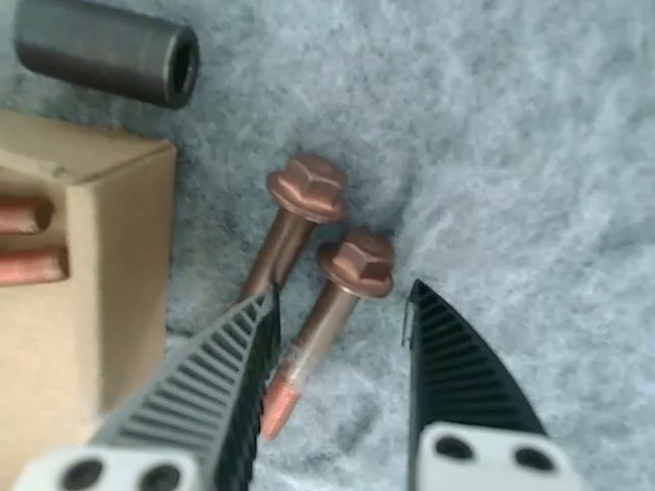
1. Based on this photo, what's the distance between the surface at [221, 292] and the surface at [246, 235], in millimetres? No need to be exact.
22 mm.
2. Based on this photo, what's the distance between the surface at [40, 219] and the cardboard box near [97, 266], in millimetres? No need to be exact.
50 mm.
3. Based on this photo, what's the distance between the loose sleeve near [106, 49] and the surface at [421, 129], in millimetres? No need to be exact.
83 mm.
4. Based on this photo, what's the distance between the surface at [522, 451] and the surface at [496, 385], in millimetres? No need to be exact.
19 mm.
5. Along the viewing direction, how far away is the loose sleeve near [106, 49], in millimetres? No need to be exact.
112 mm.
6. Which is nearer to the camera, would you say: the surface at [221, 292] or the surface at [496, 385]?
The surface at [496, 385].
